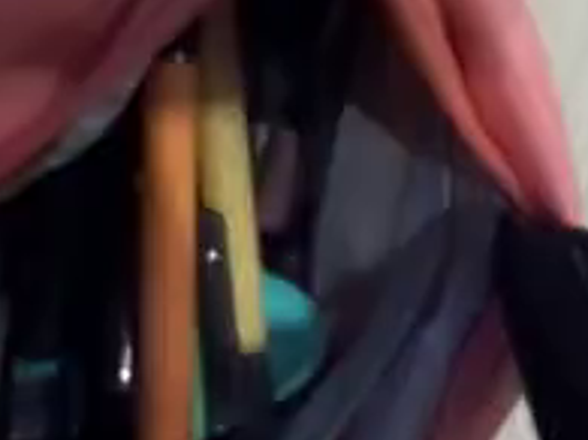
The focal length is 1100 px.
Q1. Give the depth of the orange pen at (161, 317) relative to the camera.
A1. 196 mm

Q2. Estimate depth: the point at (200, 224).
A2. 200 mm

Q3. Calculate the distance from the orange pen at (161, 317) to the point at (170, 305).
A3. 3 mm

